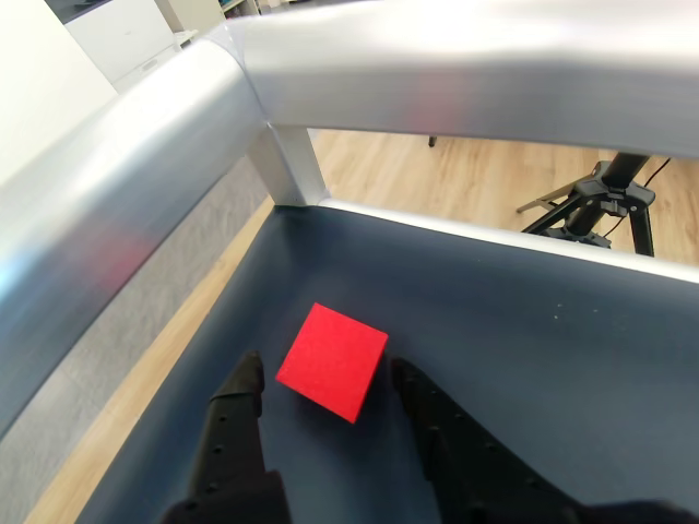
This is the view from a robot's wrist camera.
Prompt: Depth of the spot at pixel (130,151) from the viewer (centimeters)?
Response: approximately 9.8 centimetres

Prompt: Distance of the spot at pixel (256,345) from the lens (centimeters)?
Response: approximately 15.4 centimetres

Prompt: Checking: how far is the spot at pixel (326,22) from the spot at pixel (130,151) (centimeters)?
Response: approximately 9.2 centimetres

